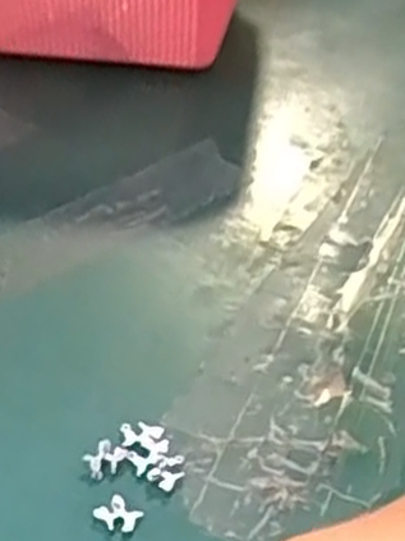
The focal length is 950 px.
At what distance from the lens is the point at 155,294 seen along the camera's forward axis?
0.42 meters

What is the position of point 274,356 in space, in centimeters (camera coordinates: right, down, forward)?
(3.0, 3.6, 39.6)

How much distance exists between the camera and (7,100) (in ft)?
1.77

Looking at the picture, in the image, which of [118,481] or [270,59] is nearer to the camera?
[118,481]

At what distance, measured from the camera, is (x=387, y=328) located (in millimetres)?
417

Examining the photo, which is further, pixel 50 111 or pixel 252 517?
pixel 50 111

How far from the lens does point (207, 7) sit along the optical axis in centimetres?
53.1

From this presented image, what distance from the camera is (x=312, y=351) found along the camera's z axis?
15.71 inches

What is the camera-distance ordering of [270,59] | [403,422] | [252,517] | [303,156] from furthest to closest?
[270,59], [303,156], [403,422], [252,517]

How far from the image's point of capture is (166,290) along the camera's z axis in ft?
1.39

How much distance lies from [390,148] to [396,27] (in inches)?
5.48

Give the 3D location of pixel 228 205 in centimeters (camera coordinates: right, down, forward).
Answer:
(1.2, -3.1, 47.6)

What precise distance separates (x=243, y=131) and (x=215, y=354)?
0.590 ft

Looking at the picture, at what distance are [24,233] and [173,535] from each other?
0.598 ft

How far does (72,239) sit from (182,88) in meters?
0.16

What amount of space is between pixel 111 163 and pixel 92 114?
0.05 m

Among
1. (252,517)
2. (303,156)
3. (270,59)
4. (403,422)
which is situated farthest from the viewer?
(270,59)

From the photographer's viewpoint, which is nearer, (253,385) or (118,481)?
(118,481)

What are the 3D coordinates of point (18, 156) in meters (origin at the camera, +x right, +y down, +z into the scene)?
(-0.096, -0.059, 0.501)

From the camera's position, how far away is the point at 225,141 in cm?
52.6

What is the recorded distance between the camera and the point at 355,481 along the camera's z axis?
35.0 cm

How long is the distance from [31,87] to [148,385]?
0.24 metres

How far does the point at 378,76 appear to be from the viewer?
0.59m
